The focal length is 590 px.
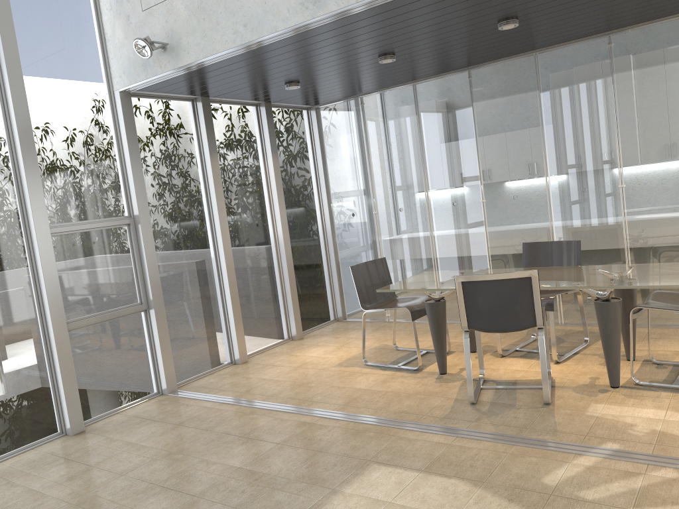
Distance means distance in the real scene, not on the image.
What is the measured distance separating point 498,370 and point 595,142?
236 cm

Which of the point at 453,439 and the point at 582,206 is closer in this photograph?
the point at 453,439

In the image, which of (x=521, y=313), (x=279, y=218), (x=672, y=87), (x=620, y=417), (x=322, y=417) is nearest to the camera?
(x=620, y=417)

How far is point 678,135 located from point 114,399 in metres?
5.33

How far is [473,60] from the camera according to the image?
18.7ft

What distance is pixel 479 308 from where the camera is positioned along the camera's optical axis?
3993 millimetres

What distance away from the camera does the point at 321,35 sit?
415 cm

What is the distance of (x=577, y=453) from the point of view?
10.5 ft

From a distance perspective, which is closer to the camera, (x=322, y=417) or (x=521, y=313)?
(x=521, y=313)

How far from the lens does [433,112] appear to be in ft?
20.8

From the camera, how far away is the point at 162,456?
3906 mm

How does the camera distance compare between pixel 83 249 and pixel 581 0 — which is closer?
pixel 581 0

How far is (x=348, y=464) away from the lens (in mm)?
3437

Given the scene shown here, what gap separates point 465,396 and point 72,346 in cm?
309

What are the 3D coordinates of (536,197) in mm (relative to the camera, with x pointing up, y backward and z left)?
(566, -5866, -1961)

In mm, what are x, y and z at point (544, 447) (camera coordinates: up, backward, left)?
(-1086, -3316, -1157)

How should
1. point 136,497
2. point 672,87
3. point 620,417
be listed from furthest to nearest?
point 672,87 > point 620,417 > point 136,497

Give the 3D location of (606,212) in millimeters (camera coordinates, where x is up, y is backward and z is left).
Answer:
(392, -5480, -2487)

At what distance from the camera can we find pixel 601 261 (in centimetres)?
558

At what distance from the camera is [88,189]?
15.9ft

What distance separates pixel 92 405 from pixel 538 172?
4592mm

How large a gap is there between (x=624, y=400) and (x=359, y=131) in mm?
4201

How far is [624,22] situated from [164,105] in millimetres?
4105
